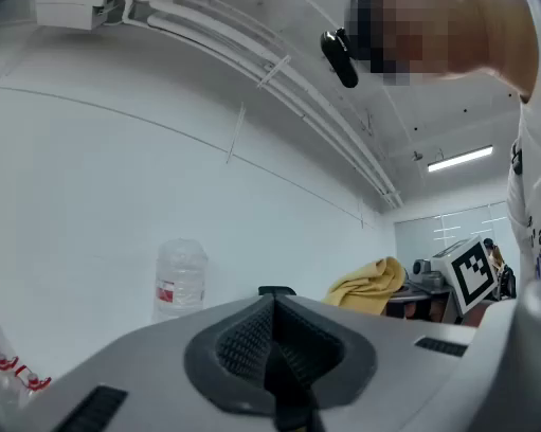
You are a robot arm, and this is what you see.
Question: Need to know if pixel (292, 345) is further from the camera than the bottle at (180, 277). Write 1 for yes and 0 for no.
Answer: 0

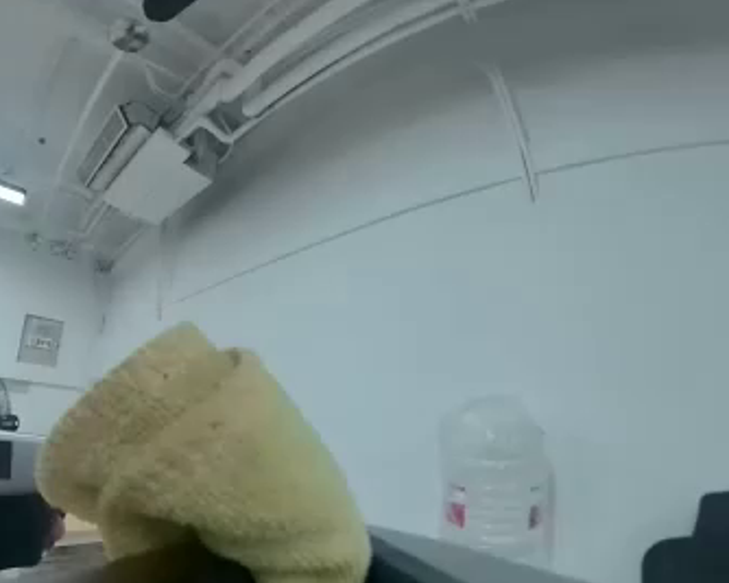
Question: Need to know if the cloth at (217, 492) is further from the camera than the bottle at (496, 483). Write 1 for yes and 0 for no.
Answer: 0

